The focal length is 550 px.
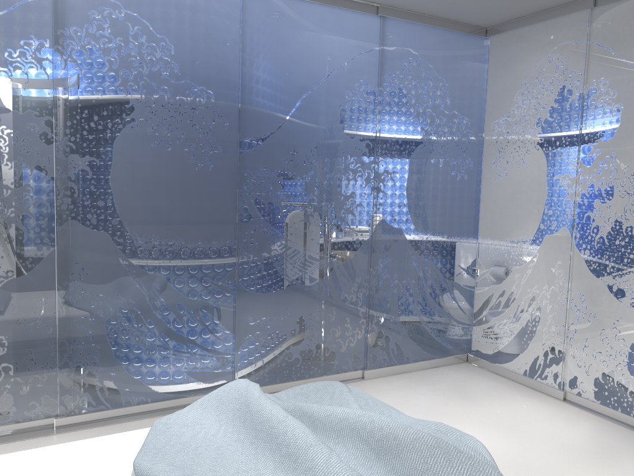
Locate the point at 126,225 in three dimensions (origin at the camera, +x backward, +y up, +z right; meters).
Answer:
(-3.26, 0.08, -1.13)

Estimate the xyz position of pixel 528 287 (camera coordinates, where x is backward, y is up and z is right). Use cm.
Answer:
(-410, -37, 158)

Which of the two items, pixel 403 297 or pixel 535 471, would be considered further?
pixel 403 297

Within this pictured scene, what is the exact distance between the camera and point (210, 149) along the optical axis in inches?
136

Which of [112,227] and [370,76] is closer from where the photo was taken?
[112,227]

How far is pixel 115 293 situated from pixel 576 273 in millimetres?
3027

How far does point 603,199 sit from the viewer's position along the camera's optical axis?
11.8 ft

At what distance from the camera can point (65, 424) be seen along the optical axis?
3204mm

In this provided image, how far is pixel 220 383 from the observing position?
3.65 m

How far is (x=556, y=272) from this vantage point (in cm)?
389

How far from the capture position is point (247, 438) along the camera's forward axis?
2122mm

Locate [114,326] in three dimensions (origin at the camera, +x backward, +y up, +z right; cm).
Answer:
(-328, -53, -121)

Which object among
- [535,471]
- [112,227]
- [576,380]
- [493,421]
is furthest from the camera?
[576,380]

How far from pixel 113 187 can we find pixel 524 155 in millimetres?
2903

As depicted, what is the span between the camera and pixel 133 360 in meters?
3.36

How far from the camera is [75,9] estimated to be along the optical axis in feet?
9.89

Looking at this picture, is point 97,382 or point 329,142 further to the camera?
point 329,142

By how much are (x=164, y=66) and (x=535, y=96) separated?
8.58ft

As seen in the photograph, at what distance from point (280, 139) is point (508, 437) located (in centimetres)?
234

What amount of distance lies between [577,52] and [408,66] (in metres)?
1.14

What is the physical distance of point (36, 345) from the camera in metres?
3.11

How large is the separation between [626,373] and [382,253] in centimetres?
177

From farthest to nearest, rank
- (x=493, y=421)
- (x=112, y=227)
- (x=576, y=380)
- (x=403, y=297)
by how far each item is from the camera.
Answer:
1. (x=403, y=297)
2. (x=576, y=380)
3. (x=493, y=421)
4. (x=112, y=227)
